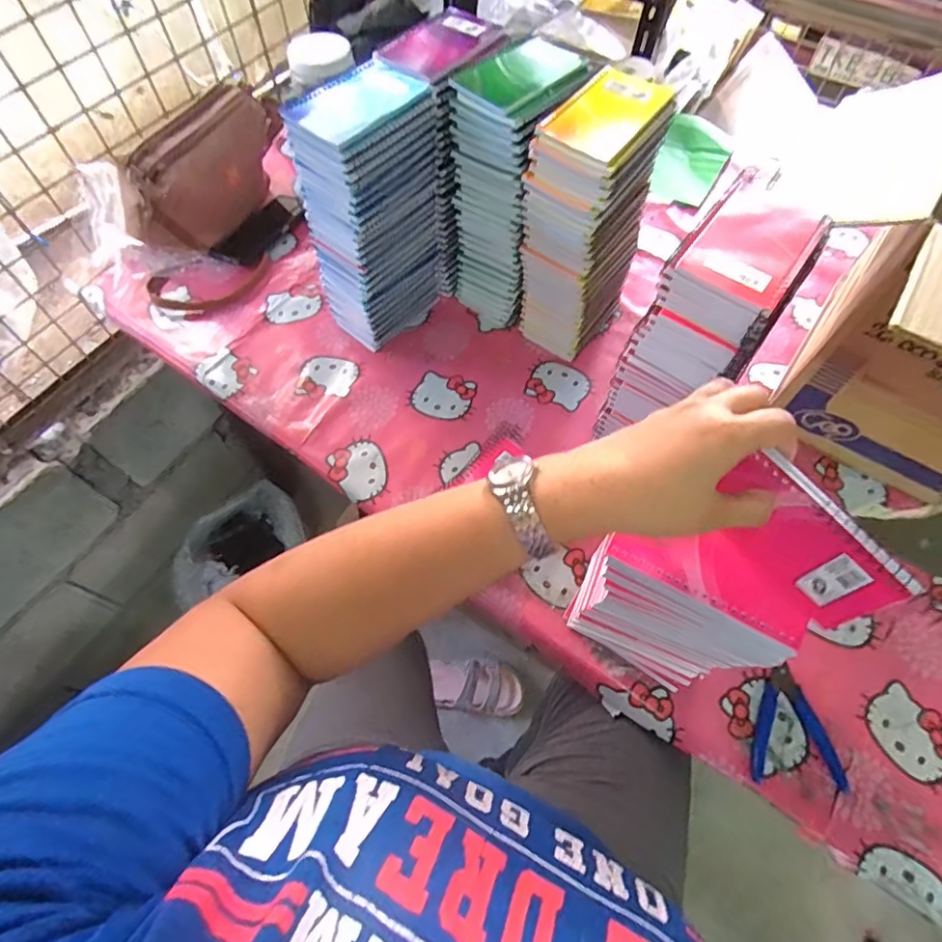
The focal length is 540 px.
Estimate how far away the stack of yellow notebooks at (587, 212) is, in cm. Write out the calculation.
Opposite edges: (619, 69), (539, 347)
Real size ≈ 35.0 cm
Size in pixels = √((619 − 539)² + (347 − 69)²) = 289 px
Depth = focal length × real size / size in pixels = 540 × 35.0 / 289 = 65.4 cm
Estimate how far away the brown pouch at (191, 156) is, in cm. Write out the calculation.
Opposite edges: (134, 233), (276, 122)
Real size ≈ 27.6 cm
Size in pixels = √((276 − 134)² + (233 − 122)²) = 180 px
Depth = focal length × real size / size in pixels = 540 × 27.6 / 180 = 82.8 cm
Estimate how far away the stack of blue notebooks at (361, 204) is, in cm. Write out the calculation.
Opposite edges: (352, 70), (410, 329)
Real size ≈ 32.5 cm
Size in pixels = √((410 − 352)² + (329 − 70)²) = 265 px
Depth = focal length × real size / size in pixels = 540 × 32.5 / 265 = 66.2 cm
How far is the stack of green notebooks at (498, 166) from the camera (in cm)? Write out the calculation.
Opposite edges: (568, 48), (481, 330)
Real size ≈ 36.7 cm
Size in pixels = √((568 − 481)² + (330 − 48)²) = 295 px
Depth = focal length × real size / size in pixels = 540 × 36.7 / 295 = 67.2 cm
